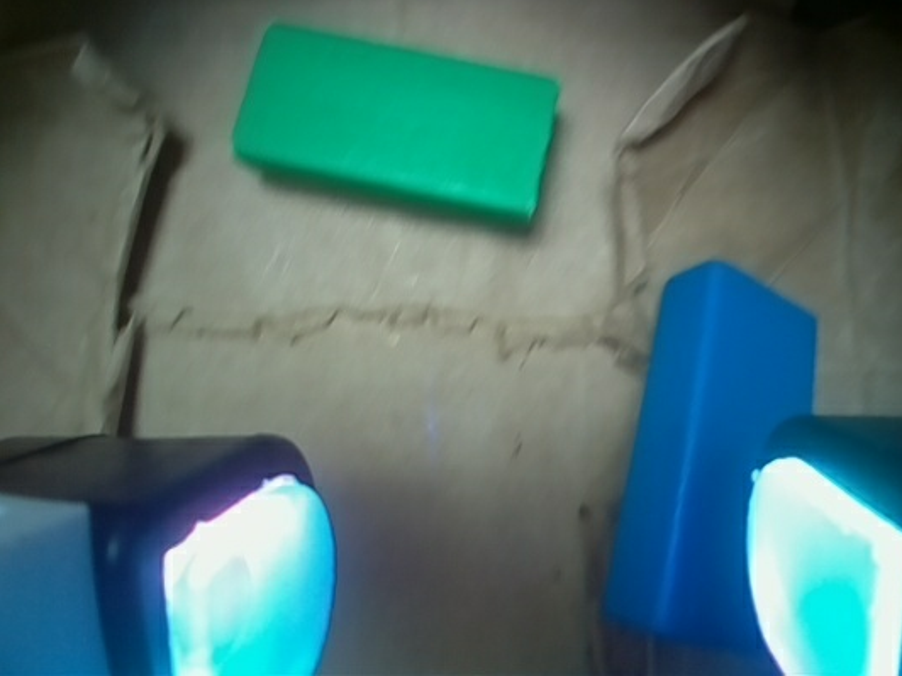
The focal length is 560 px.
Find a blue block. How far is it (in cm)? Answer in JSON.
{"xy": [709, 456], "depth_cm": 9.1}
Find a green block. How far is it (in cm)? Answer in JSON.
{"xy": [399, 121], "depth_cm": 11.1}
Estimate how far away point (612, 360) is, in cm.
11.9
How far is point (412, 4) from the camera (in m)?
0.129
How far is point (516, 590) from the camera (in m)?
0.112
